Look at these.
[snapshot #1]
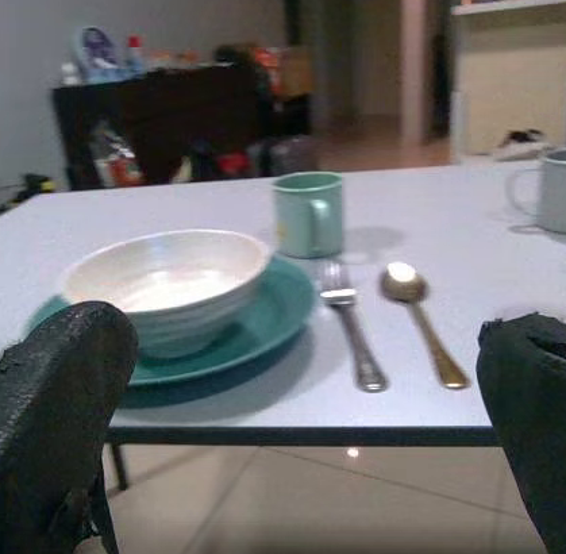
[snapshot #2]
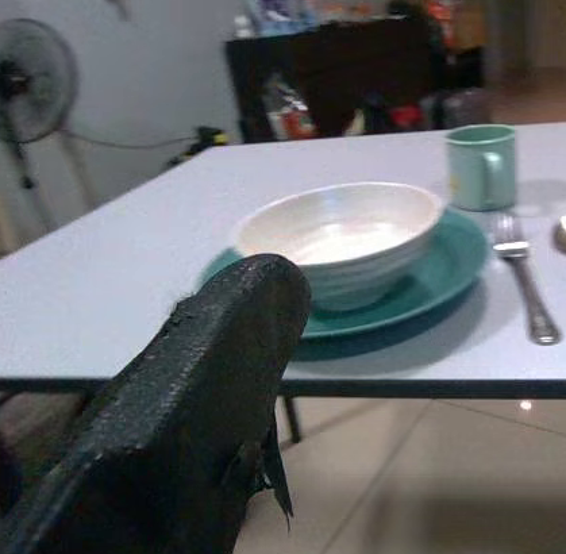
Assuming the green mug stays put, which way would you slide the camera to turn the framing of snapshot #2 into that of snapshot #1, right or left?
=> right
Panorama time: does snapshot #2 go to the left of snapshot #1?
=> yes
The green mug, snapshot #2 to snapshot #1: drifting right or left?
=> left
